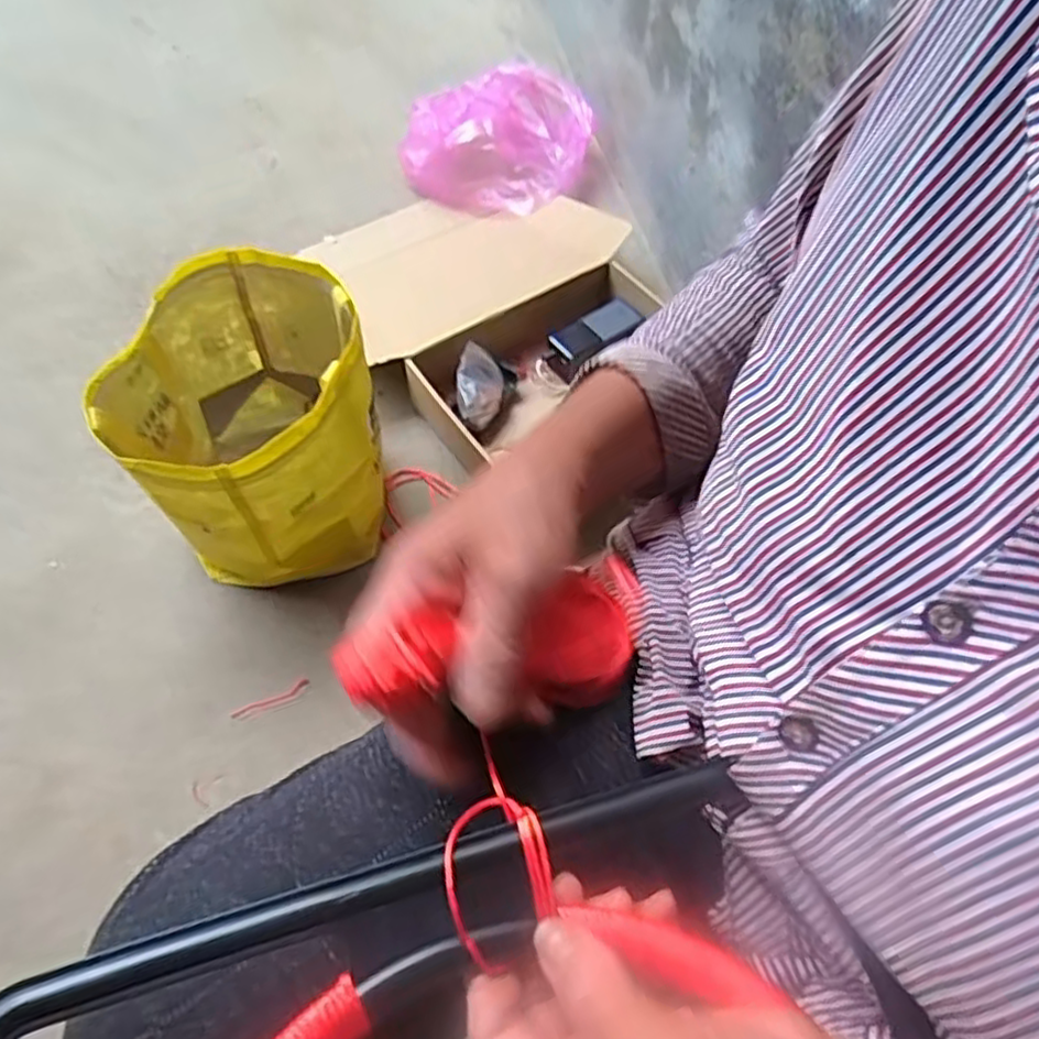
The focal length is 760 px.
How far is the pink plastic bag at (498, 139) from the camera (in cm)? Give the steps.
Edges: (401, 141), (593, 141)
Physical size ≈ 28.1 cm
Size in the image = 593 − 401 = 192 px
Depth = focal length × physical size ÷ size in the image = 760 × 28.1 ÷ 192 = 111.2 cm
